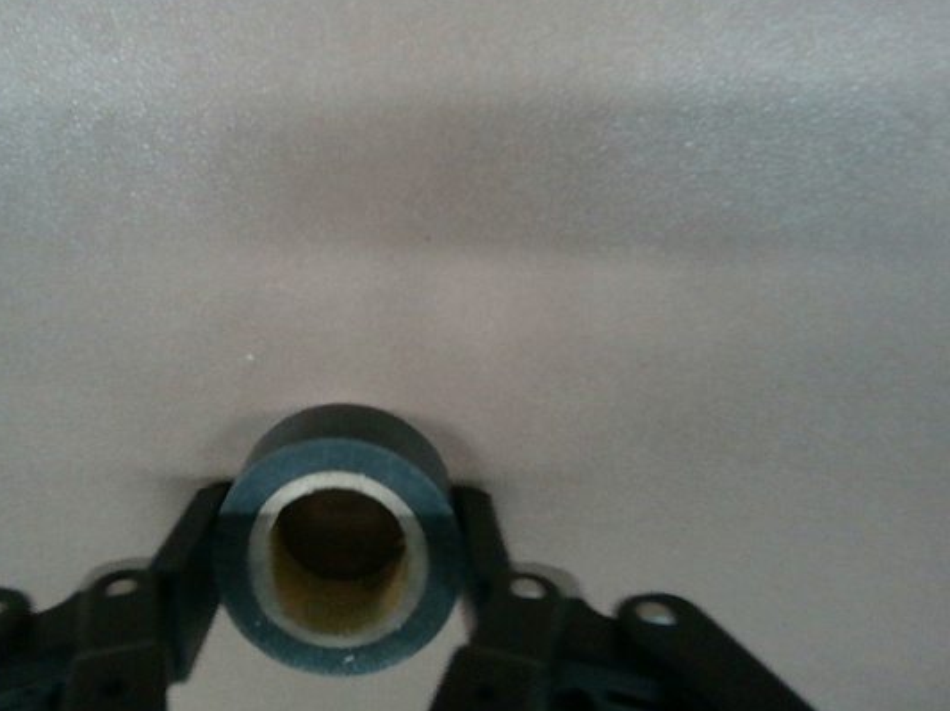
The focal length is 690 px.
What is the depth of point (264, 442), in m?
0.145
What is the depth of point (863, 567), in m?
0.154
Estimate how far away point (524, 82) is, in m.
0.132
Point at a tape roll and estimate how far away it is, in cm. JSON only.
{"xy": [337, 572], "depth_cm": 15.7}
